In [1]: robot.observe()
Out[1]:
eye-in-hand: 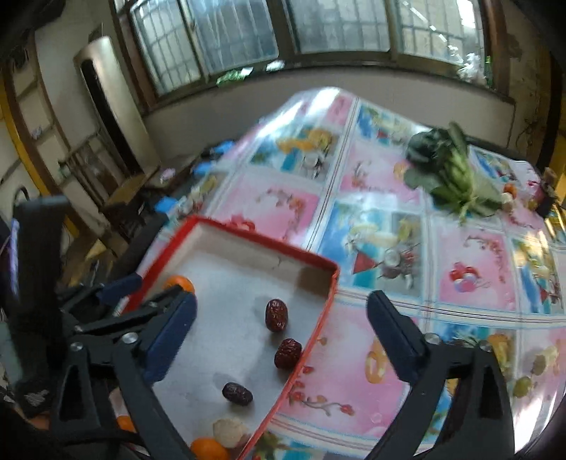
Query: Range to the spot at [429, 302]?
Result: 17.9 cm.
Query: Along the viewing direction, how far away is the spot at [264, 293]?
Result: 22.5 cm.
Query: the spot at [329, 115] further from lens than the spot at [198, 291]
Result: Yes.
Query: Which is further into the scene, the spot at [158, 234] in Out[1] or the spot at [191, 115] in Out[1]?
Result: The spot at [191, 115] in Out[1].
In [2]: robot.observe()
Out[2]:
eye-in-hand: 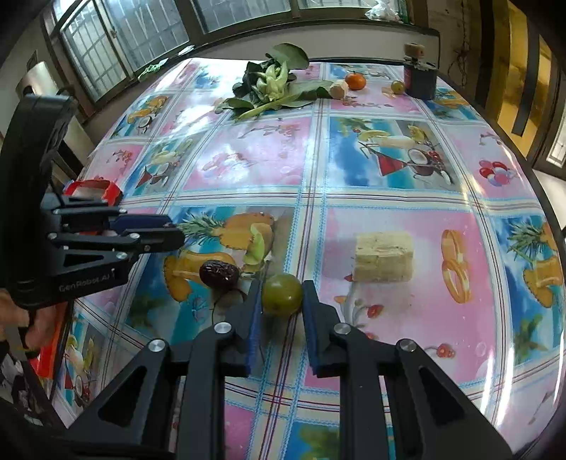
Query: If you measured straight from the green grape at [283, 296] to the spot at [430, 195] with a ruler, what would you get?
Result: 14.0 cm.
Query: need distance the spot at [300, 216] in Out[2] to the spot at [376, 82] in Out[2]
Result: 32.6 cm.
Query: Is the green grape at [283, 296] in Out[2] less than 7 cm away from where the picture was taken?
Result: No.
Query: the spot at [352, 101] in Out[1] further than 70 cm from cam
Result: No.
